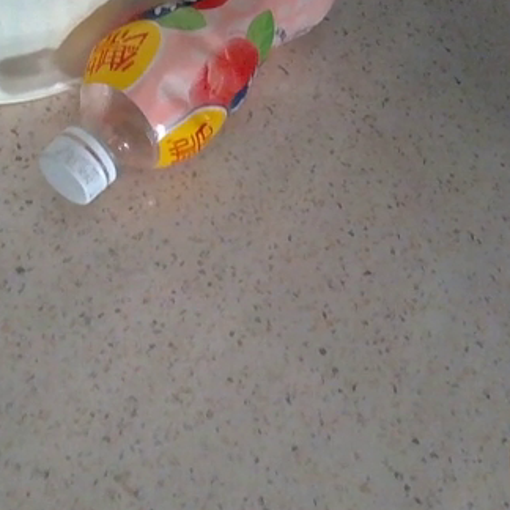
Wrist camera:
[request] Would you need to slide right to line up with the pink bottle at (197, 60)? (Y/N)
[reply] N
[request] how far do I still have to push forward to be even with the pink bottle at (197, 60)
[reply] 20.6 cm or so.
